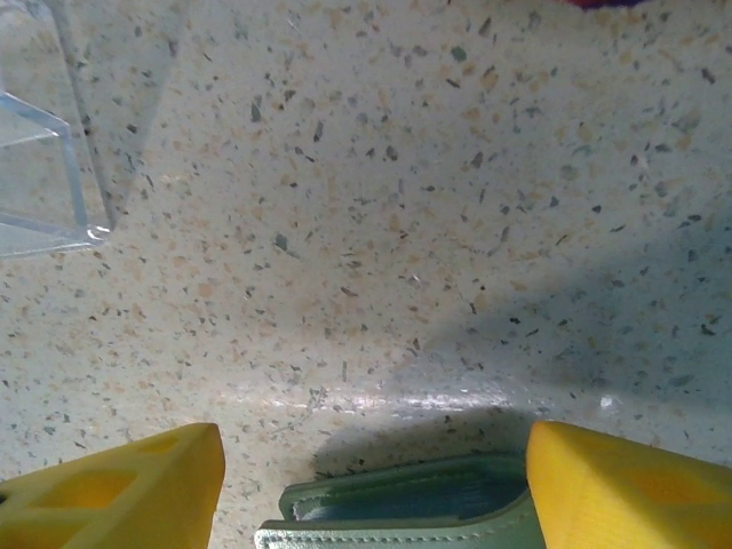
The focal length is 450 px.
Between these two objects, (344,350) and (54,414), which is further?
(54,414)

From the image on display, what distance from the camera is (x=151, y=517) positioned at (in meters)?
0.065

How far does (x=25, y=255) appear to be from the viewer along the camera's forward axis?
0.432 ft

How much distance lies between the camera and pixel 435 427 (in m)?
0.117

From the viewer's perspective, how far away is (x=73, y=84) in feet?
0.373

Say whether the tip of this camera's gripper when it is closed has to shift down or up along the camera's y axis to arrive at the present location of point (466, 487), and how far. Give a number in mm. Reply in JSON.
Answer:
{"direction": "down", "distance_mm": 20}

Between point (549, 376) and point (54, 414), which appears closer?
point (549, 376)

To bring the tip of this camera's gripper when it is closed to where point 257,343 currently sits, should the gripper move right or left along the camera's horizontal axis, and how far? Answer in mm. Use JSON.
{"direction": "left", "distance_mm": 31}

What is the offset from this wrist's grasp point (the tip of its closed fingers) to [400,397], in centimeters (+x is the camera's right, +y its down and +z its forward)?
(0.7, -0.4, 2.4)

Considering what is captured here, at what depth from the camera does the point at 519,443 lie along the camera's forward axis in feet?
0.370

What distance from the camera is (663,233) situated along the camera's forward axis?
0.093 metres

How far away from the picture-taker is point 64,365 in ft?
0.458

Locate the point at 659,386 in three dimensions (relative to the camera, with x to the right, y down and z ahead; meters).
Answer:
(0.067, 0.024, 0.101)

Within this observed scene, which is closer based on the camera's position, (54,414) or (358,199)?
(358,199)

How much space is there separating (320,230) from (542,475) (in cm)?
7.1

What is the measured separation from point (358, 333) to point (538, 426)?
0.047 metres

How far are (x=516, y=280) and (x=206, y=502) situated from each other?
0.079m

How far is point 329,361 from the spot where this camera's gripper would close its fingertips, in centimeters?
3.1

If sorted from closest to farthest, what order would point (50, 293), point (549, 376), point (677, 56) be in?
point (677, 56)
point (549, 376)
point (50, 293)

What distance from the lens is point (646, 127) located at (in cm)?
8.9

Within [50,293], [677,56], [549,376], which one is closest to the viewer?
[677,56]

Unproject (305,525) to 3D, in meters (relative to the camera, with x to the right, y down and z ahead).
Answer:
(-0.016, 0.064, 0.115)

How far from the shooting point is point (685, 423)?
0.336ft

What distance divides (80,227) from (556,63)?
0.417 ft

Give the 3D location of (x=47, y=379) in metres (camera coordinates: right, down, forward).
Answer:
(-0.103, 0.032, 0.143)

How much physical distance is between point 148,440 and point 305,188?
0.063m

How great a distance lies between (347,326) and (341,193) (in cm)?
3.3
